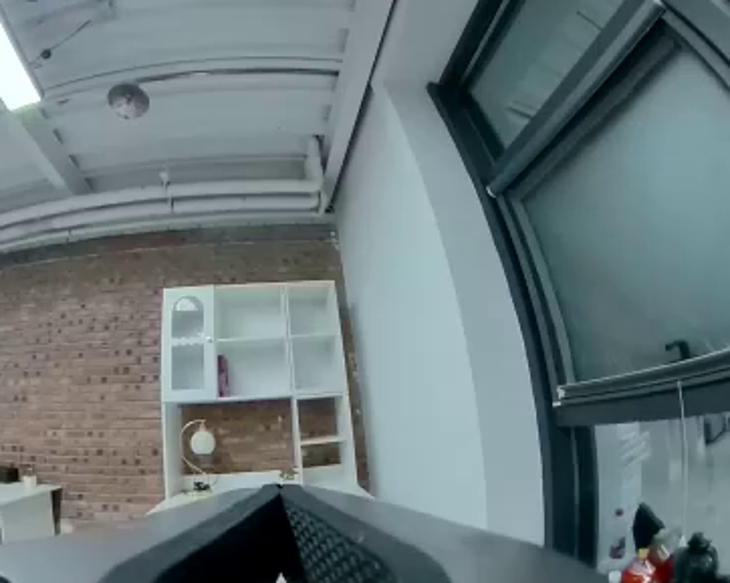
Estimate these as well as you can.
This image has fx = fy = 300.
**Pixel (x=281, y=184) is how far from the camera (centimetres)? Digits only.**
188

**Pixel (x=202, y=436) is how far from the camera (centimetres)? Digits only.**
137

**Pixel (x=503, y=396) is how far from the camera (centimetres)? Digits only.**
95

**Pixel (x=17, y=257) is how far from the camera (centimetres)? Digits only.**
150

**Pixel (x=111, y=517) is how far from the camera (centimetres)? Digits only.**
114

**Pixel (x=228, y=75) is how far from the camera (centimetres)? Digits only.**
148

